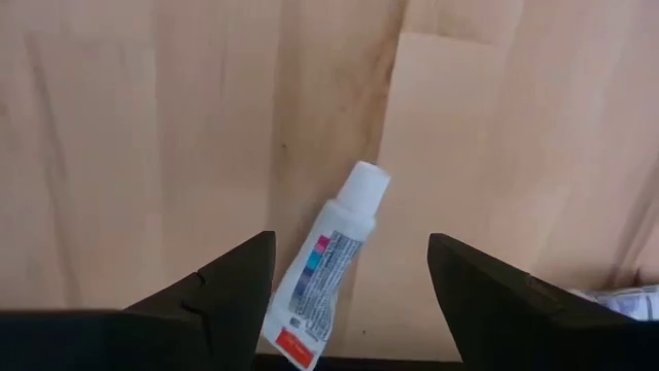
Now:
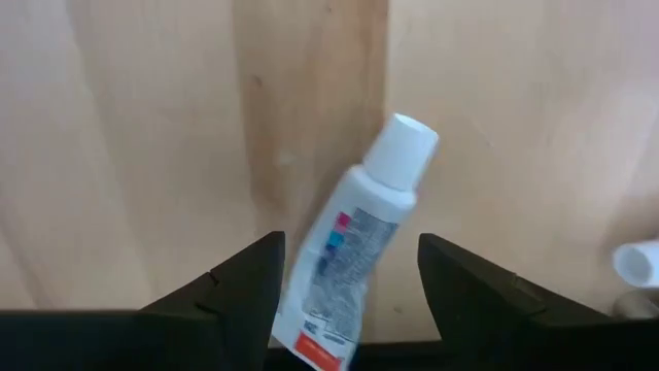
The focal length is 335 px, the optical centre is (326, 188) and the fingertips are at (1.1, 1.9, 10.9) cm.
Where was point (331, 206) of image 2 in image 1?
[313, 232]
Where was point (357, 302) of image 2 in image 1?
[332, 309]
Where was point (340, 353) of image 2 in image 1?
[315, 349]
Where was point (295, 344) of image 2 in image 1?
[276, 339]
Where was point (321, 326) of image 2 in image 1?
[303, 322]
